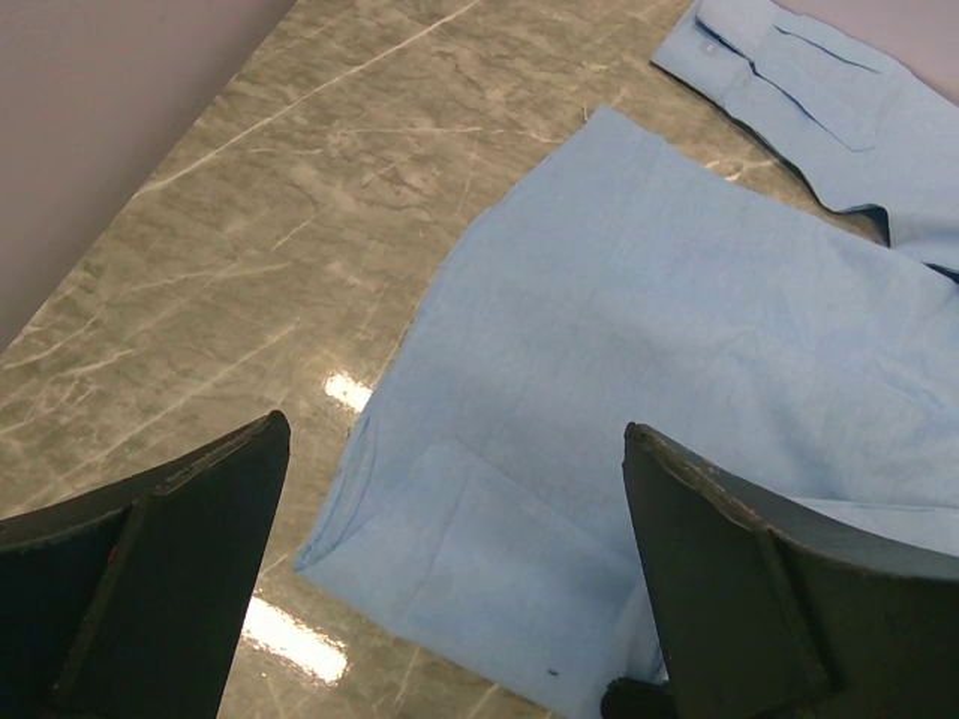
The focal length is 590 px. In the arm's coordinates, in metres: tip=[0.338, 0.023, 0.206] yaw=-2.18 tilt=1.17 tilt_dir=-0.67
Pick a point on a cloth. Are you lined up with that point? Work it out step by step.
Cloth: at (637, 288)
Where the gripper would land if it went straight down: (427, 488)
Gap right in the picture: about 0.130 m
Gap up in the picture: about 0.127 m
Picture right, in the arm's axes = (cos(yaw), sin(yaw)) = (cos(-2.18), sin(-2.18)) = (-0.572, -0.820)
Picture up, in the arm's axes = (-sin(yaw), cos(yaw)) = (0.820, -0.572)
Move = gap right * picture right + gap up * picture up = 0.130 * (-0.572, -0.820) + 0.127 * (0.820, -0.572) = (0.030, -0.179) m
Goal = tip + move = (0.338, 0.023) + (0.030, -0.179) = (0.368, -0.156) m
Distance to move = sqrt(0.030^2 + (-0.179)^2) = 0.181 m
Lined up (within 0.02 m)? 0.181 >= 0.02, so no
